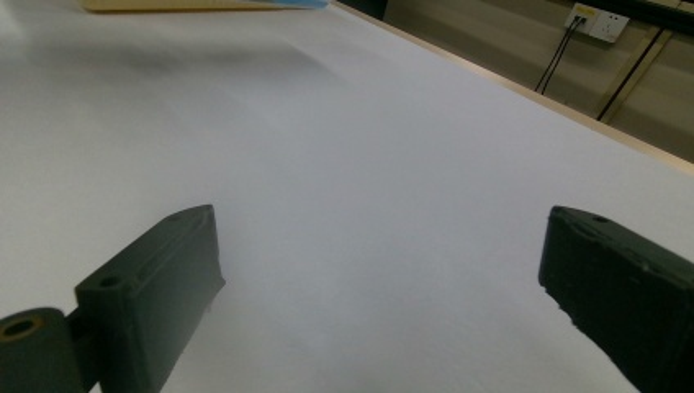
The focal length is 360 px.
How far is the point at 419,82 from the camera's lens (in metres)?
0.397

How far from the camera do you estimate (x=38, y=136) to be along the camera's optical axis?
22.8 cm

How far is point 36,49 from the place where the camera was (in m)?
0.316

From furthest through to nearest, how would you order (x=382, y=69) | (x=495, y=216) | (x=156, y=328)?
(x=382, y=69) → (x=495, y=216) → (x=156, y=328)

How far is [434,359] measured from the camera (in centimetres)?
15.6

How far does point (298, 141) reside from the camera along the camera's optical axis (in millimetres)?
269

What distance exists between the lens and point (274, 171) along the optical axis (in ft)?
0.783

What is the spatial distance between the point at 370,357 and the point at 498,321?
69mm

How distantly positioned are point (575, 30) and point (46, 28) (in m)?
1.423

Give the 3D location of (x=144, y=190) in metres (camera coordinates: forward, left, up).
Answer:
(0.207, 0.118, 0.003)

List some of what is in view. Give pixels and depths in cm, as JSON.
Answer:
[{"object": "wall socket", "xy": [596, 25], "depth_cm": 115.5}]

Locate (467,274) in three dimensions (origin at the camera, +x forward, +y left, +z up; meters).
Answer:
(0.196, -0.067, -0.043)

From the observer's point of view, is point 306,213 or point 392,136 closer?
point 306,213

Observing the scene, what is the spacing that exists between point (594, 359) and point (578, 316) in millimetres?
113

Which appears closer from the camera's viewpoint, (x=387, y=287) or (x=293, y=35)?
(x=387, y=287)

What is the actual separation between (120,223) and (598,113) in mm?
1543

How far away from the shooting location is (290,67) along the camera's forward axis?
1.221 feet

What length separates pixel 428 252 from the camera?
203mm
